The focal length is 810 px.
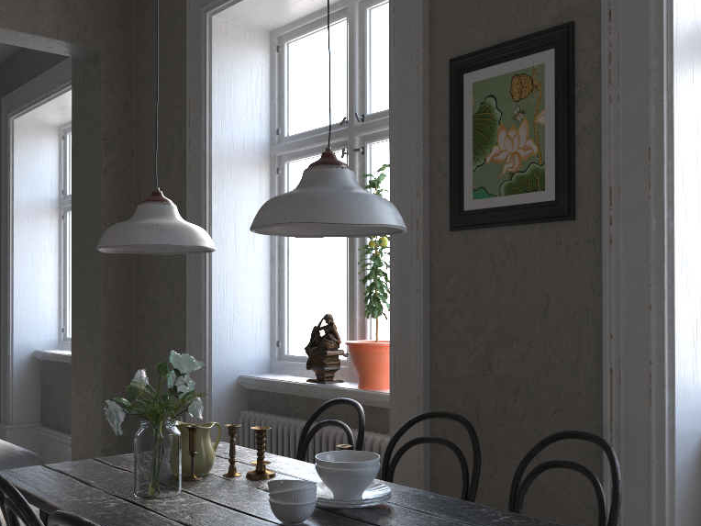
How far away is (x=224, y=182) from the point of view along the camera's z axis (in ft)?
14.0

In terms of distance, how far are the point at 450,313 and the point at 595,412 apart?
2.17ft

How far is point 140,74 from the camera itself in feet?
16.0

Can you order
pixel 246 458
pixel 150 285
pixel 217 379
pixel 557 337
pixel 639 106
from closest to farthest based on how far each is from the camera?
pixel 639 106 → pixel 557 337 → pixel 246 458 → pixel 217 379 → pixel 150 285

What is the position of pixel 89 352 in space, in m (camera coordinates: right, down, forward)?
(-1.57, 0.54, 4.87)

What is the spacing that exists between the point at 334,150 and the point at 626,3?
75.7 inches

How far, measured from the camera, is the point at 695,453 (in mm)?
2320

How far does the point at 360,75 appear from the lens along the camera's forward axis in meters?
3.95

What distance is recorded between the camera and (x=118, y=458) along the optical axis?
9.46 ft

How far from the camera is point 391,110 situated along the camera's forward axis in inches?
124

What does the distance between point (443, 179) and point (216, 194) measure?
5.36 feet

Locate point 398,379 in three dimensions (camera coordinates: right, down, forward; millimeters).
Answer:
(183, 442, 3067)

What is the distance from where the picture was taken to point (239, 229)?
4.30m

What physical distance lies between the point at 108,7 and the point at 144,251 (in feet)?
8.58

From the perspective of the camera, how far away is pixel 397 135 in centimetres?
312

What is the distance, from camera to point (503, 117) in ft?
9.04

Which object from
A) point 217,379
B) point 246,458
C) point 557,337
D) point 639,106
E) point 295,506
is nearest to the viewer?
point 295,506

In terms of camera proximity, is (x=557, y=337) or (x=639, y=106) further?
(x=557, y=337)

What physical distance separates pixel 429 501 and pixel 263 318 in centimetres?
228

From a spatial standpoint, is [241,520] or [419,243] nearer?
[241,520]

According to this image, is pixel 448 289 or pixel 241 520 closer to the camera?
pixel 241 520

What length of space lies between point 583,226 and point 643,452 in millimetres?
696

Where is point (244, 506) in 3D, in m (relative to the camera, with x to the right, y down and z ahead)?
(-0.29, 0.66, 2.19)
